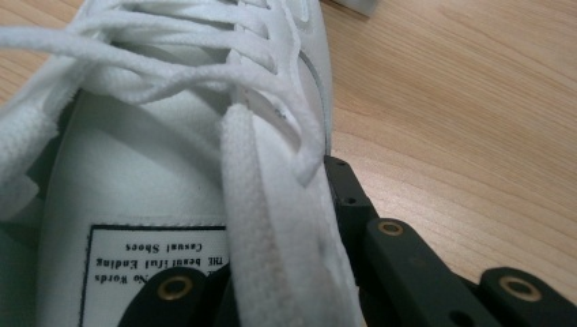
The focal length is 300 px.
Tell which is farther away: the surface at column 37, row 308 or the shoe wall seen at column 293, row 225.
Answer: I'd go with the surface at column 37, row 308.
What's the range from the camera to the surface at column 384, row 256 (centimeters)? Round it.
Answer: Depth: 7 centimeters.
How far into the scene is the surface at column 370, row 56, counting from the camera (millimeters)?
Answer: 176 millimeters or so.
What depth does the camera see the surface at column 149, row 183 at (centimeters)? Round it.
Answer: Roughly 9 centimeters.
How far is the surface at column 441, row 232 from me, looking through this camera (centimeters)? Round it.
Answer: Roughly 15 centimeters.
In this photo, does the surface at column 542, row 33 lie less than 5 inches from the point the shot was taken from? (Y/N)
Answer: N
